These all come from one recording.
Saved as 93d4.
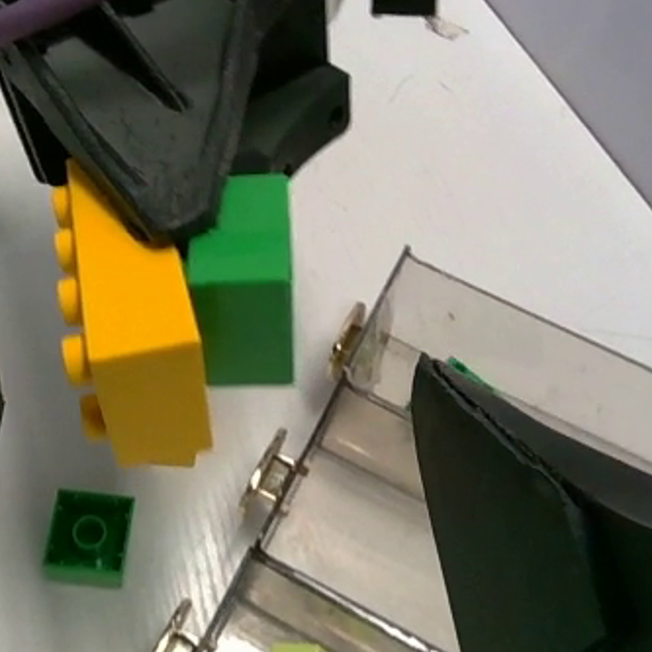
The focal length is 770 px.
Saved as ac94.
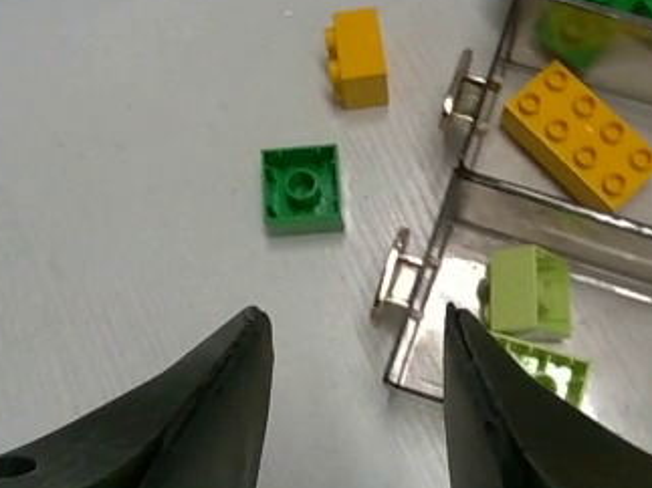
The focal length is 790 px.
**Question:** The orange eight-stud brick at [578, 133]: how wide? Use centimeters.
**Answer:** 3.7

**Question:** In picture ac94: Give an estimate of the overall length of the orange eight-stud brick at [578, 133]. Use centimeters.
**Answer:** 6.4

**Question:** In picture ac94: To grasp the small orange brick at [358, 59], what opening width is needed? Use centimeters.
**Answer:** 2.5

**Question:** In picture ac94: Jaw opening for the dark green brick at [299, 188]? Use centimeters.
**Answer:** 3.3

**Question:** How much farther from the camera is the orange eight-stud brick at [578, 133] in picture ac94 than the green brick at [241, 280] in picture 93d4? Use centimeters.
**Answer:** 18.8

